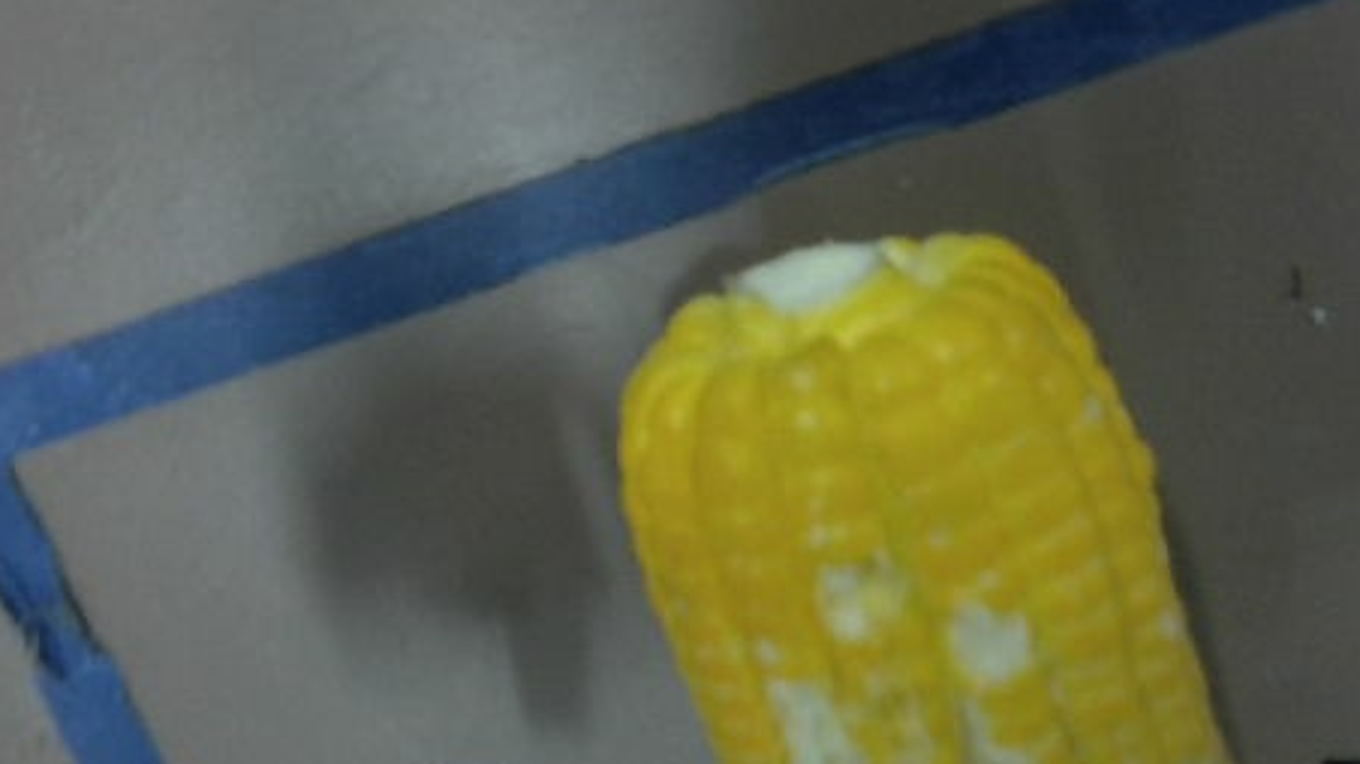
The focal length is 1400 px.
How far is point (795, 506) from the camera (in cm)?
11.8
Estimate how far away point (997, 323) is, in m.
0.126
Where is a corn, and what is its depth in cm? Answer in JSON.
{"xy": [895, 512], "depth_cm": 11.7}
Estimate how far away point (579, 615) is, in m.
0.168
